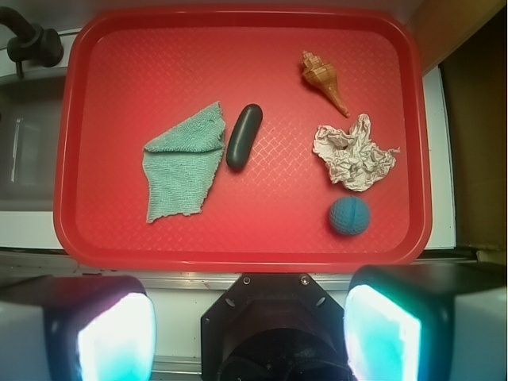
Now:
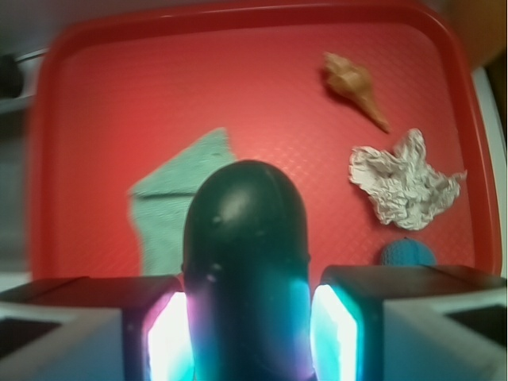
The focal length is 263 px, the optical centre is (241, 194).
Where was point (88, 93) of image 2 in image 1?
[114, 68]
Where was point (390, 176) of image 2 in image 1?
[343, 149]
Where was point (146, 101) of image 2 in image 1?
[160, 78]
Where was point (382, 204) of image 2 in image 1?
[333, 168]
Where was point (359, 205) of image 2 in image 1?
[319, 170]
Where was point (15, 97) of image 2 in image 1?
[52, 66]
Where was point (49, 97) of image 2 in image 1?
[82, 69]
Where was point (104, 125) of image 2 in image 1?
[126, 95]
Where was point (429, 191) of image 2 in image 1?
[373, 164]
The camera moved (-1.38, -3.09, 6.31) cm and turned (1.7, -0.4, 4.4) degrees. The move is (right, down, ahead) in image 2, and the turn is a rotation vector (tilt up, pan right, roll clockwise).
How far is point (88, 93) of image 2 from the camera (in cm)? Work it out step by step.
Match in image 1: (114, 68)
Lens distortion: too large to triangulate
Estimated depth ~ 22.1 cm
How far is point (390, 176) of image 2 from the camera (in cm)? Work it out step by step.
Match in image 1: (343, 149)
Lens distortion: small
With the camera's turn undone = (343, 149) rotated by (-1.7, 0.4, -4.4) degrees = (341, 149)
Shift in x = 341 - 390 = -49 px
Pixels from centre = 341 - 241 = 100 px
Depth = (focal length * move right - pixels from centre * move ahead) / shift = (263 * (-1.38) - 100 * 6.31) / (-49) = (-362.94 - 631) / (-49) = -993.94 / (-49) = 20.3 cm
